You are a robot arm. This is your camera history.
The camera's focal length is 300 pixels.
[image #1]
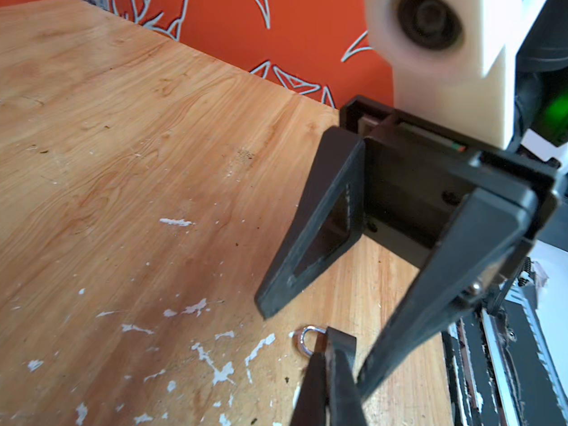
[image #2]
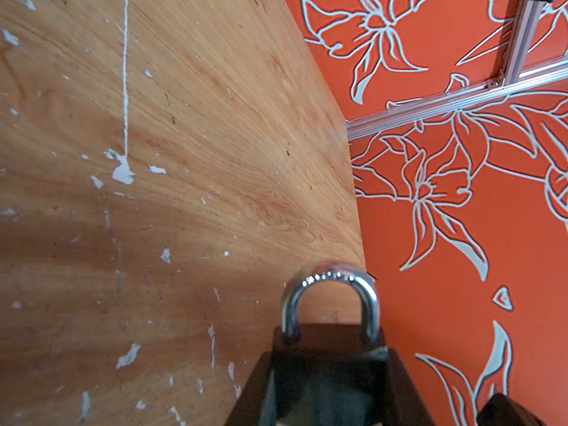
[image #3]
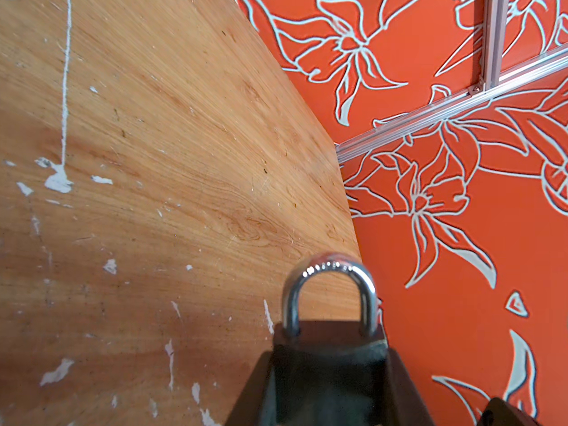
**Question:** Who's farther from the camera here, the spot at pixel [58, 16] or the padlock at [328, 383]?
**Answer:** the spot at pixel [58, 16]

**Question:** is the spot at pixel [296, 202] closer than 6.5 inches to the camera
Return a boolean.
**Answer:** false

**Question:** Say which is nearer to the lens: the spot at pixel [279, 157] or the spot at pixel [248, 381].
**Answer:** the spot at pixel [248, 381]

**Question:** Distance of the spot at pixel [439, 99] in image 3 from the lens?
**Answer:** approx. 27.0 inches

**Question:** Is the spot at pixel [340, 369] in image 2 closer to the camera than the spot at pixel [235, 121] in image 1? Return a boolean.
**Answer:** true

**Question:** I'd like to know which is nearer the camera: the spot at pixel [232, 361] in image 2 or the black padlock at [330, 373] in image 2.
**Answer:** the black padlock at [330, 373] in image 2

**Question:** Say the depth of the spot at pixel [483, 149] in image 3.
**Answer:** approx. 24.7 inches

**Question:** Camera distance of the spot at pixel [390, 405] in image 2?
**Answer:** approx. 2.9 inches

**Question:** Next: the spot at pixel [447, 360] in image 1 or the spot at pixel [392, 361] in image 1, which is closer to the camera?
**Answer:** the spot at pixel [392, 361] in image 1

